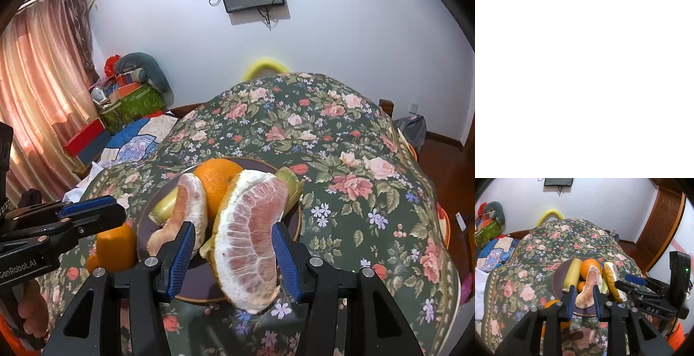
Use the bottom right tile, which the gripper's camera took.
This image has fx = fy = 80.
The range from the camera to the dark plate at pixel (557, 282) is 214mm.
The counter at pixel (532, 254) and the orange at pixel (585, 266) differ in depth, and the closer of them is the orange.
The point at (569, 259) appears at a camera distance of 276mm.
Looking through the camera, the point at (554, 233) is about 456mm away.
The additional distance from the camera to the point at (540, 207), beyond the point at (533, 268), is 682mm.
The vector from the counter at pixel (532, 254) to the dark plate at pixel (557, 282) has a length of 220mm.
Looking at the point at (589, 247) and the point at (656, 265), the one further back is the point at (656, 265).
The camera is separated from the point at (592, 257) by 365mm.
